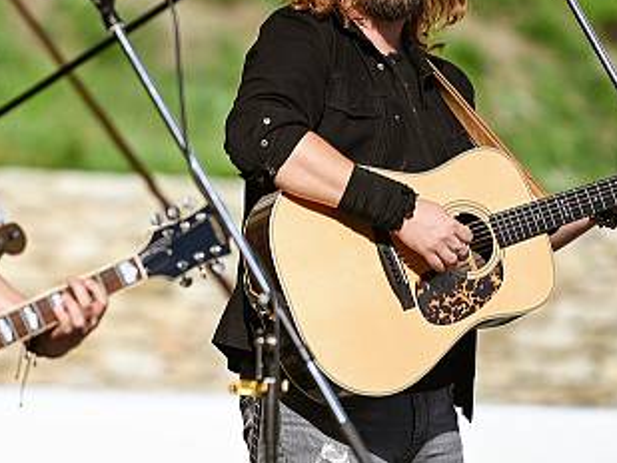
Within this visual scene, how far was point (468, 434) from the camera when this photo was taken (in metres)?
11.4

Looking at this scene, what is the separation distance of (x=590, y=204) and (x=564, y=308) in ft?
53.8

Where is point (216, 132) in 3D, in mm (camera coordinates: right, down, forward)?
(-640, -689, 31932)

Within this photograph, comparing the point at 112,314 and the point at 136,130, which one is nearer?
the point at 112,314

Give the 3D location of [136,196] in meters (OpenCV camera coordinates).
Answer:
(-0.91, -0.19, 24.39)

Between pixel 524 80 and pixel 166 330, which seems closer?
pixel 166 330

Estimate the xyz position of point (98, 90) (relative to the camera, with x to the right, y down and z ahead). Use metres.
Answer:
(-1.59, -1.07, 34.62)

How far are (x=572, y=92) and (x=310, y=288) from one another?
97.5 feet

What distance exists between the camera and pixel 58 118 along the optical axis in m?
32.5

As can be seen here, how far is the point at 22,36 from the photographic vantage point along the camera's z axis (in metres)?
35.7

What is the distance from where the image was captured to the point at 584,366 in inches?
972

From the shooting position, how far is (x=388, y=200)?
8049mm

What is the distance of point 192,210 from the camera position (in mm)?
8443

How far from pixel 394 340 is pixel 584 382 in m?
16.5

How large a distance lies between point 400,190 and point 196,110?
2378 cm

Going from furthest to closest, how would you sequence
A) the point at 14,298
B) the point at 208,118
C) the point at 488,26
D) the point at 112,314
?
the point at 488,26
the point at 208,118
the point at 112,314
the point at 14,298

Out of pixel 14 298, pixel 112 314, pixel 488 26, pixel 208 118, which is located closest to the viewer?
pixel 14 298

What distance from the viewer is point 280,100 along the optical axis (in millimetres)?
8073

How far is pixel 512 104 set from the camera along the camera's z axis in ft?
121

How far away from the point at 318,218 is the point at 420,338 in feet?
0.93

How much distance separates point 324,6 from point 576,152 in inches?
1066

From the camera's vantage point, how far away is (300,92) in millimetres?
8113

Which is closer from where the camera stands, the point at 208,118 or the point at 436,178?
the point at 436,178
